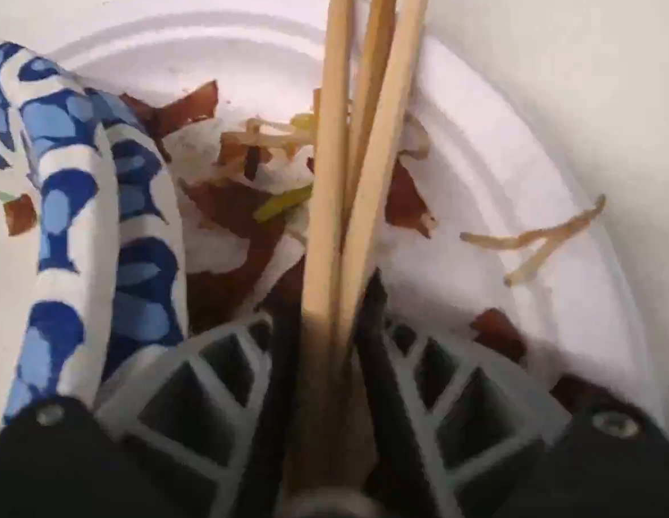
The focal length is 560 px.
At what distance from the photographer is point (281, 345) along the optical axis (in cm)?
10.3

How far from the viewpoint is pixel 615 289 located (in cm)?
10.2

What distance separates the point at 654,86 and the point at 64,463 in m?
0.157

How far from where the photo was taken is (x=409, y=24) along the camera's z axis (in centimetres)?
12.4

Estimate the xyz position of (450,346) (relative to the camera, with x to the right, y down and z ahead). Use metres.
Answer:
(0.020, 0.015, 0.098)

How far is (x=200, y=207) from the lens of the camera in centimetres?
16.1

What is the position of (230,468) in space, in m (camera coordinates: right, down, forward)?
(-0.013, 0.027, 0.073)

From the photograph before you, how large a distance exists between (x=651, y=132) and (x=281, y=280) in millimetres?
103

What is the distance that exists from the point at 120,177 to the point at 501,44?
0.116m

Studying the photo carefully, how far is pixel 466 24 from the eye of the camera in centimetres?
16.3

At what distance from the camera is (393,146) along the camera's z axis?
0.389 ft

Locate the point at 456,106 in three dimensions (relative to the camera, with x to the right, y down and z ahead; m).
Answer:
(0.029, -0.035, 0.125)

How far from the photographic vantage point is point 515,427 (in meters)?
0.082

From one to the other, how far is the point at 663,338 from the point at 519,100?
2.84 inches

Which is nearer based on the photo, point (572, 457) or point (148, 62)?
point (572, 457)

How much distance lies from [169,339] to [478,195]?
70mm

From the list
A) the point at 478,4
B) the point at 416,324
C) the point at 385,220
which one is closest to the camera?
the point at 416,324

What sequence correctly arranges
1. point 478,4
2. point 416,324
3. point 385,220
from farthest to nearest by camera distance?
point 478,4
point 385,220
point 416,324

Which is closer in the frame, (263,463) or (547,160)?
(263,463)

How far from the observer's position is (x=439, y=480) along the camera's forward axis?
0.232 feet

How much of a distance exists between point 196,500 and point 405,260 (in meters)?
0.081

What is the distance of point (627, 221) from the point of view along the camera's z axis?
13.1cm

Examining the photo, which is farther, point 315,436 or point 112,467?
point 315,436
